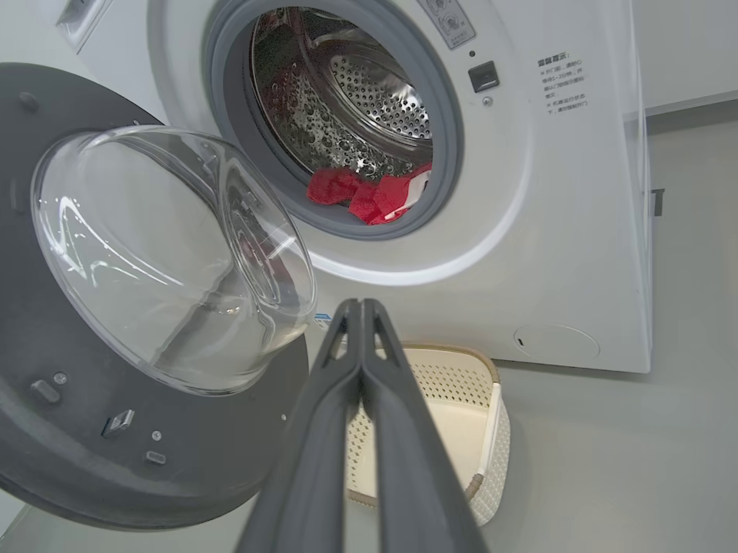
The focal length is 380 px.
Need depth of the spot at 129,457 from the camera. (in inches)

Around 8.1 inches.

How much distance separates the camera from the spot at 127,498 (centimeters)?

Around 19.7 centimeters.

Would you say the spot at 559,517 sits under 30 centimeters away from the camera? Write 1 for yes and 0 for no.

0

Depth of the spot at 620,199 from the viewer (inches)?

Around 12.4 inches.

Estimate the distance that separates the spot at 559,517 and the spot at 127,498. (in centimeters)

Around 45.6 centimeters.

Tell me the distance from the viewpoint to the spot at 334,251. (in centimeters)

Around 54.7 centimeters.

